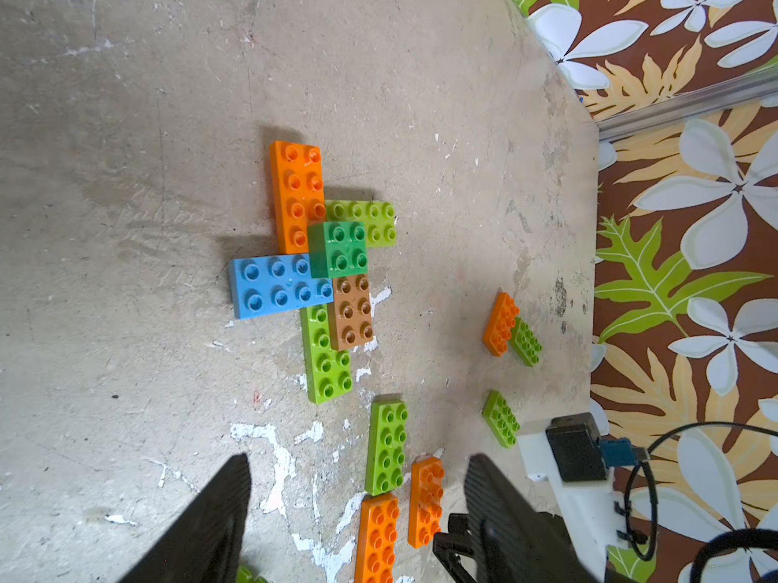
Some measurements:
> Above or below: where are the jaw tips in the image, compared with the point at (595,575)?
In the image, the jaw tips are above the point at (595,575).
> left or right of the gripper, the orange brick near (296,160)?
Left, that's it.
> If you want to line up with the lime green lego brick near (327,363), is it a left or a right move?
Left, no doubt.
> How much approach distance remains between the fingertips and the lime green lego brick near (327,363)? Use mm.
124 millimetres along the approach axis.
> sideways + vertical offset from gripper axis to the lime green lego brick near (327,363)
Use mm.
Move 24 millimetres left and 67 millimetres down.
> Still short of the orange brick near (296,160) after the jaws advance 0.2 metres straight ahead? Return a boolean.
False
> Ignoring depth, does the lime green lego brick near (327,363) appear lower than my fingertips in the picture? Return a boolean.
False.
